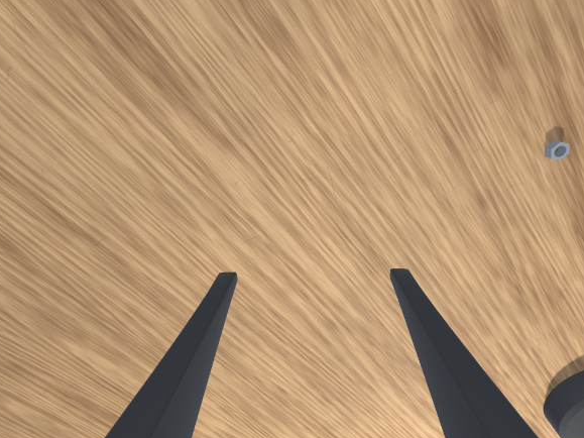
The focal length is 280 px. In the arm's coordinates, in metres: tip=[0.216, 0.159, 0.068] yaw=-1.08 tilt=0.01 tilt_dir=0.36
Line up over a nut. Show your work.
Nut: at (560, 152)
Spot straight below the gripper: (311, 208)
Error right in the image ≈ 0.146 m
Error up in the image ≈ 0.033 m
Image right, in the arm's axes = (cos(yaw), sin(yaw)) = (cos(-1.08), sin(-1.08)) = (0.471, -0.882)
Image up, in the arm's axes = (-sin(yaw), cos(yaw)) = (0.882, 0.471)
Move = error right × image right + error up × image up = 0.146 × (0.471, -0.882) + 0.033 × (0.882, 0.471) = (0.098, -0.113) m
Target = tip + move = (0.216, 0.159) + (0.098, -0.113) = (0.314, 0.046) m
Length of the move = √(0.098² + (-0.113)²) = 0.150 m
Lined up before moving (within 0.02 m)? 0.150 ≥ 0.02, so no
